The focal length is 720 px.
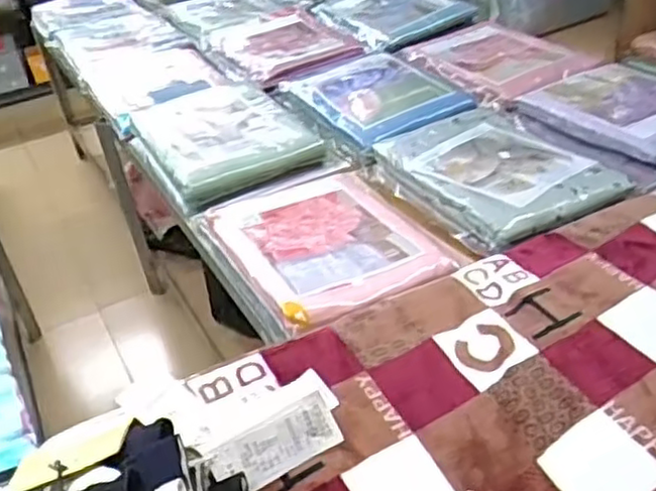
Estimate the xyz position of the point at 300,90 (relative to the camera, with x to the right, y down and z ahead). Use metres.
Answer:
(-0.064, -0.361, 1.661)

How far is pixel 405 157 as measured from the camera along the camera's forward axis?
1.278 m

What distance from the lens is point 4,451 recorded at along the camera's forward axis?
778 mm

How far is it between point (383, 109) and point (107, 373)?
3.164 feet

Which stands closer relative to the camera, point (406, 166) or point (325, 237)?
point (325, 237)

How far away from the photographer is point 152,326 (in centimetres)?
192.7

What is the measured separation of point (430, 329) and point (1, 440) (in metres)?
0.492

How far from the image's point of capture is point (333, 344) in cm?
71.8

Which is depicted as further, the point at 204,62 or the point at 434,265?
the point at 204,62

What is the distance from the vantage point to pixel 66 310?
6.545ft

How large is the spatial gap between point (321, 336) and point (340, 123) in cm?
85.6

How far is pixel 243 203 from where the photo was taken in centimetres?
122.4

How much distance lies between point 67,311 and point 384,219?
1.198m

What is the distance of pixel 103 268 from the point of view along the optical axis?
2153 mm

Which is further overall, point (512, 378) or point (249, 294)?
point (249, 294)

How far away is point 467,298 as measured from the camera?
30.49 inches

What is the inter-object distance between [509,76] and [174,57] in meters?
0.903

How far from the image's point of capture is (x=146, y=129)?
1.500m

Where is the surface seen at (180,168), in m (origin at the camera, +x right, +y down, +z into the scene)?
(-0.271, -0.140, 1.314)

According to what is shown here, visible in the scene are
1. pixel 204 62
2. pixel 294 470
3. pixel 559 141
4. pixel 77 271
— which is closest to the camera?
pixel 294 470

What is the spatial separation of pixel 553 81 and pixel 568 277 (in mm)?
872

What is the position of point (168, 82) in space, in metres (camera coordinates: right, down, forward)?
(-0.413, -0.422, 1.852)

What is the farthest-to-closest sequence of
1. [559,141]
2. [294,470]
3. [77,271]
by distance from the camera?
[77,271]
[559,141]
[294,470]
